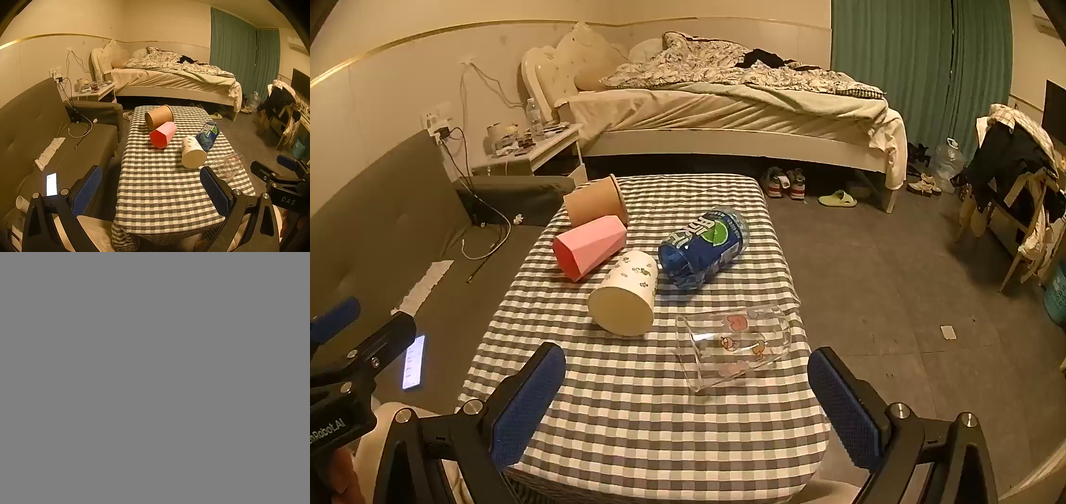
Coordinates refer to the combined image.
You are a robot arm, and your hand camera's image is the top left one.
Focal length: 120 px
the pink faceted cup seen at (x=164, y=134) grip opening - 0.058 m
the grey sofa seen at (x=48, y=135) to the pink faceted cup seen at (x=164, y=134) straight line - 0.847 m
